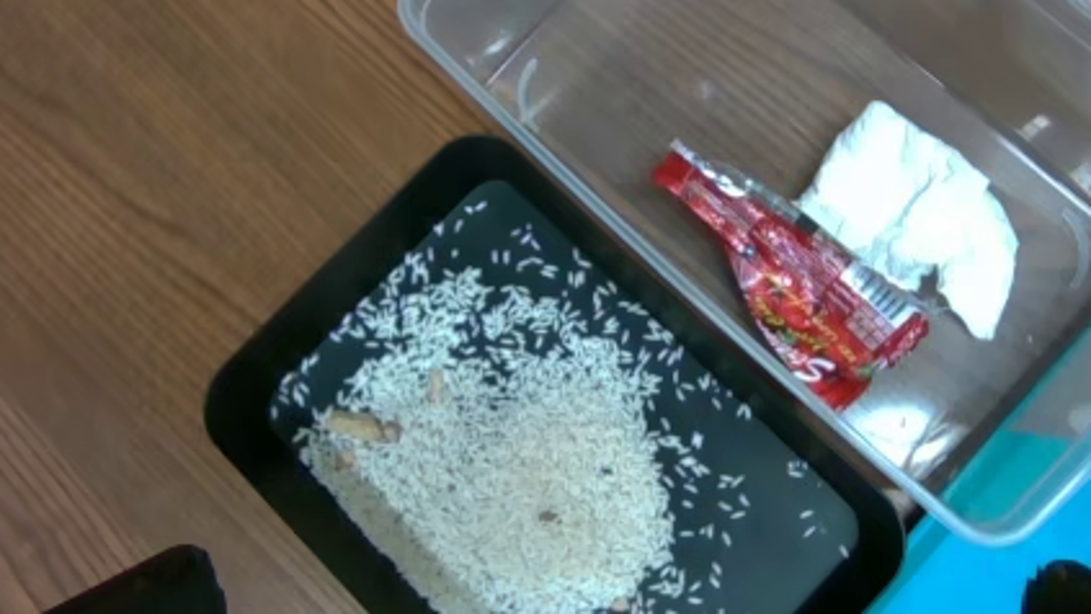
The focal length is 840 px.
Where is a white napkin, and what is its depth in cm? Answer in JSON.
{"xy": [901, 202], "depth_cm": 37.2}
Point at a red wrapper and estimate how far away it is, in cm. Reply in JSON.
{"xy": [844, 323], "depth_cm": 36.2}
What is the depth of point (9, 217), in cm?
43.9
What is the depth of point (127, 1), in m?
0.45
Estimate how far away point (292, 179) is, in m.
0.43
